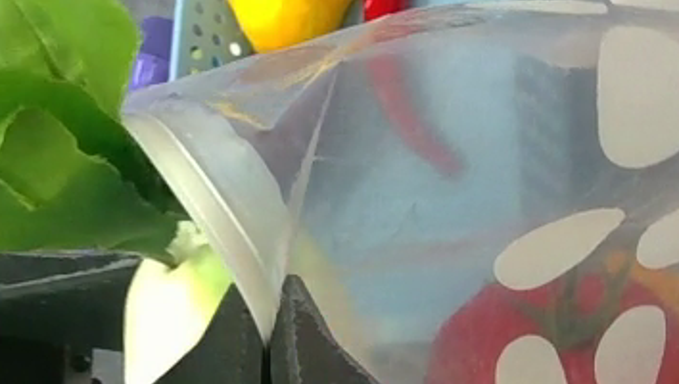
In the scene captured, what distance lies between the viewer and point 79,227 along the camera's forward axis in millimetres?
142

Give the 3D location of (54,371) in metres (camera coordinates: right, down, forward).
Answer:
(-0.089, 0.056, 0.251)

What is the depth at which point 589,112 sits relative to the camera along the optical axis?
0.219 m

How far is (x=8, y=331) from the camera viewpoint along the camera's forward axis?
0.235 meters

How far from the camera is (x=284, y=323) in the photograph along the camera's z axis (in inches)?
4.58

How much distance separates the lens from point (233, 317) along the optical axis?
0.117 meters

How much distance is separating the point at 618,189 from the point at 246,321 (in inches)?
5.46

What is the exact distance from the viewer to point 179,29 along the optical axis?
1.574ft

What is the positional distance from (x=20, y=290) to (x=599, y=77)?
0.527 feet

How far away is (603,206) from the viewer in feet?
0.728

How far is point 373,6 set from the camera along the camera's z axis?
0.466 metres

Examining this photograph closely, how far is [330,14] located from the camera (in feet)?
1.582

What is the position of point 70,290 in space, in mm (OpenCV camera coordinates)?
(-70, 25, 209)

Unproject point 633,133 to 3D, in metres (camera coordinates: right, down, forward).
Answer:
(0.077, -0.015, 0.224)
